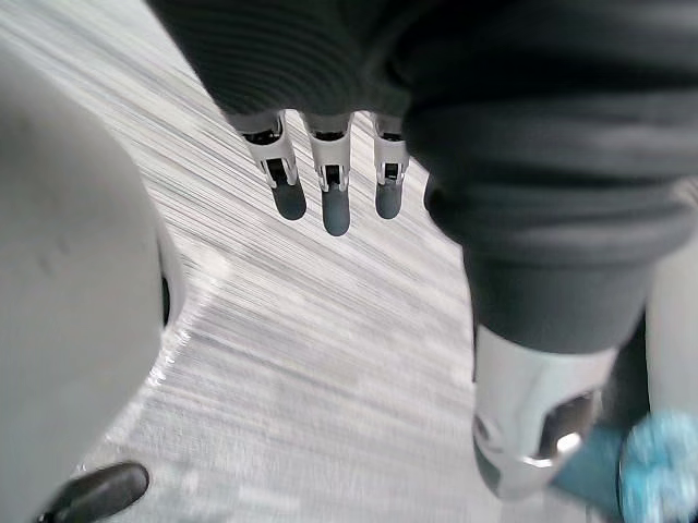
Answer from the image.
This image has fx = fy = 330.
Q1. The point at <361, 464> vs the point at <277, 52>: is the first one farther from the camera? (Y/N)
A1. Y

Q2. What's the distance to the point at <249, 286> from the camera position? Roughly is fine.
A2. It's about 21 inches away.

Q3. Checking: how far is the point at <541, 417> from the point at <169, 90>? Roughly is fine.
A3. I get 25 inches.

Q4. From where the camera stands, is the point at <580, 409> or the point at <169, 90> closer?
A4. The point at <580, 409> is in front.

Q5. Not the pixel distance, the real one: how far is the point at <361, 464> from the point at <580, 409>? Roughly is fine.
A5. Looks like 24 inches.

